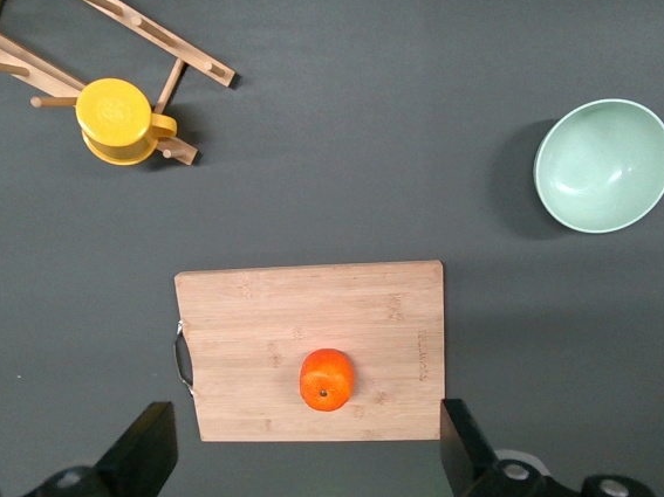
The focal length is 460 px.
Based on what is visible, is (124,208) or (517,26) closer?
(517,26)

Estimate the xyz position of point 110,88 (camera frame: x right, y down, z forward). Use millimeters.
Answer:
(-211, -153, 436)

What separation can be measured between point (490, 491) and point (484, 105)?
479 millimetres

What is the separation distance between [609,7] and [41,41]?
2.071ft

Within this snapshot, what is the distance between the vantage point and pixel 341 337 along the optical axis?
0.56 metres

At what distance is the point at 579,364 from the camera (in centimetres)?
55.4

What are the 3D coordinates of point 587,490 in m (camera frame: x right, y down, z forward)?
(0.056, 0.053, 0.096)

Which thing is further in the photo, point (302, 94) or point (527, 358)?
point (527, 358)

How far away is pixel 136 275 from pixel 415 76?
1.374 feet

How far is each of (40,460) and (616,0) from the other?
3.085 feet

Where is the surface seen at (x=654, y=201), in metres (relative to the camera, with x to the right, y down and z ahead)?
(0.325, -0.047, 0.450)

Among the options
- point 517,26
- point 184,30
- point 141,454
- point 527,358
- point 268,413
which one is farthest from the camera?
point 268,413

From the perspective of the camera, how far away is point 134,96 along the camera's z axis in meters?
0.44

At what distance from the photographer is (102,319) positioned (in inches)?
23.72

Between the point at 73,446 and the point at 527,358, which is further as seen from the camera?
the point at 73,446

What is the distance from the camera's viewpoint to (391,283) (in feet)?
1.78

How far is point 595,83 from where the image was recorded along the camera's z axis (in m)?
0.49

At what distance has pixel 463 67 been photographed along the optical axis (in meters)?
0.50

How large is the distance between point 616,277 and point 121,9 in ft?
2.04

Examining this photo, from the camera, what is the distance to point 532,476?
10.1 cm

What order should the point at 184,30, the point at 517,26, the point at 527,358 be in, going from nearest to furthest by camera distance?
the point at 517,26, the point at 184,30, the point at 527,358

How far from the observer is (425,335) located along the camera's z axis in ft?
1.82

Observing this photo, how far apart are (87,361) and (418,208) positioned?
488 mm
